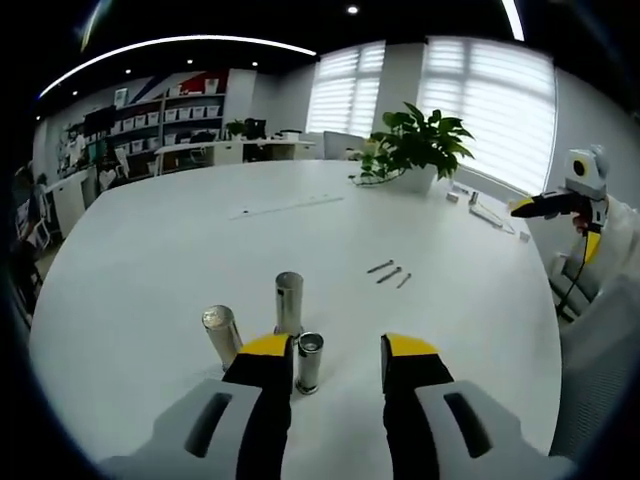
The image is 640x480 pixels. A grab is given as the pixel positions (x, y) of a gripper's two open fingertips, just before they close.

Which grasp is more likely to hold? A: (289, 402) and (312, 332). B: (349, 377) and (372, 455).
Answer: A

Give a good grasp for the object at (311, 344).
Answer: [[283, 347], [335, 384]]

